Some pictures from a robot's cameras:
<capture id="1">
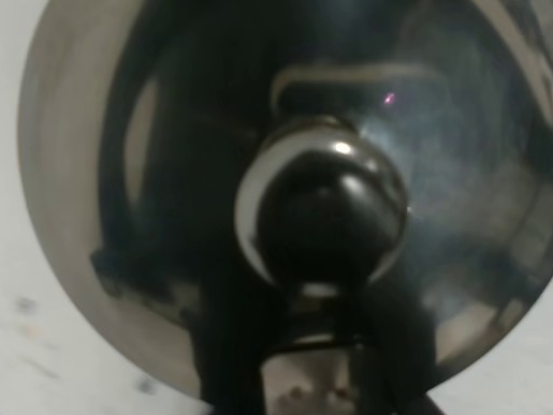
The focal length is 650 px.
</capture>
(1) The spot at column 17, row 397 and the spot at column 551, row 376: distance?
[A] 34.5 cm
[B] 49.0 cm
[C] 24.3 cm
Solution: C
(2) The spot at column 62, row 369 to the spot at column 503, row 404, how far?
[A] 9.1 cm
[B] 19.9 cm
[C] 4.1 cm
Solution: B
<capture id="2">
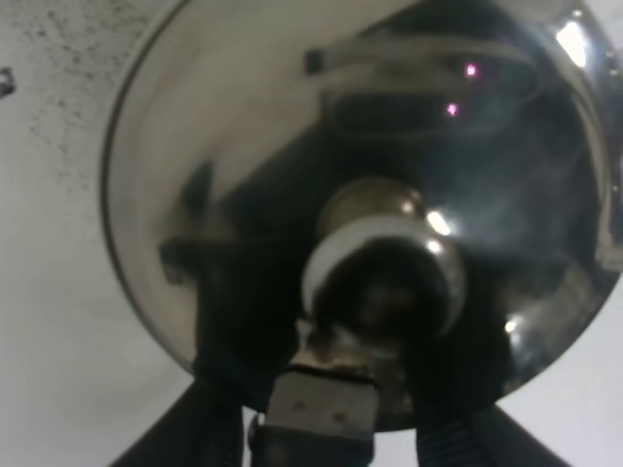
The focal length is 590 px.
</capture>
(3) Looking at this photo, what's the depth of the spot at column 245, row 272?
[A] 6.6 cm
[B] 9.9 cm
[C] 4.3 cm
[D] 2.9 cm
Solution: B
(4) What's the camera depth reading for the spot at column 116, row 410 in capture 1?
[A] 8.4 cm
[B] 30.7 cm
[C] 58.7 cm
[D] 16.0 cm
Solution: B
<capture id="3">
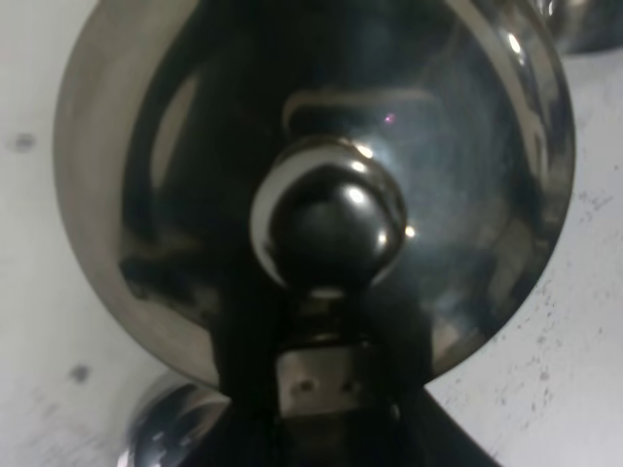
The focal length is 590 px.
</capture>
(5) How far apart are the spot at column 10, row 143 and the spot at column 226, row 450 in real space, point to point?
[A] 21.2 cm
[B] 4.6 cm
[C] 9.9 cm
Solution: A
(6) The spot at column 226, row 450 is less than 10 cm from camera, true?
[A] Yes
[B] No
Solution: A
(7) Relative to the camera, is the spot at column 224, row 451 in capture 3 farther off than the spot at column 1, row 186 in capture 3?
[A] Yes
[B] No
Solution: B
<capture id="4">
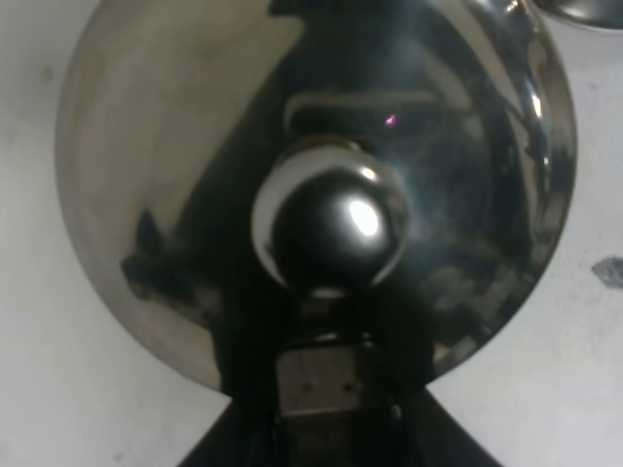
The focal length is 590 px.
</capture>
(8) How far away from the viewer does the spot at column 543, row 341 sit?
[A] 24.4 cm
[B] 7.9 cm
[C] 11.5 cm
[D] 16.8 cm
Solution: D
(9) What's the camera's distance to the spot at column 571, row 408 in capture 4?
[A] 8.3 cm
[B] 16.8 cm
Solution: B
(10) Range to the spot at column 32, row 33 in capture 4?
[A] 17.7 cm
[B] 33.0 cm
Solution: A
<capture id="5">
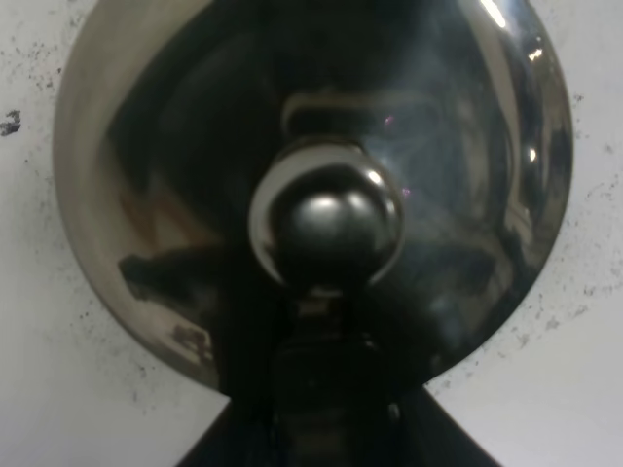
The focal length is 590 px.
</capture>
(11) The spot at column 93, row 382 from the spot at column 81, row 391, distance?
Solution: 0.4 cm
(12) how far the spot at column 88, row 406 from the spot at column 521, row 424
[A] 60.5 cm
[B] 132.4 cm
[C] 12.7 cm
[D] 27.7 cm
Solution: C
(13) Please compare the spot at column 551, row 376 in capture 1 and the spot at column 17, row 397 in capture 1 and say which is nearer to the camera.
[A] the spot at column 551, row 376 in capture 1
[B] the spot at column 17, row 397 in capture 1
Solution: A
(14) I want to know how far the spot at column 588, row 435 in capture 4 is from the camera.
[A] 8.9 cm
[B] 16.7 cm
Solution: B
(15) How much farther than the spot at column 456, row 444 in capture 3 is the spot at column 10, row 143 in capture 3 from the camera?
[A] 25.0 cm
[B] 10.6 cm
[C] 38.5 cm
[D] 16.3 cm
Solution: D
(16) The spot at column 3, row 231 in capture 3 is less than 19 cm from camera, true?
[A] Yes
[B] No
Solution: B
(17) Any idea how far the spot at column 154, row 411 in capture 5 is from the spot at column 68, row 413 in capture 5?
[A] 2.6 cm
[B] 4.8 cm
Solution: A
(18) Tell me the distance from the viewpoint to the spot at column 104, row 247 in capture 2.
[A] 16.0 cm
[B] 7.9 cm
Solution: A
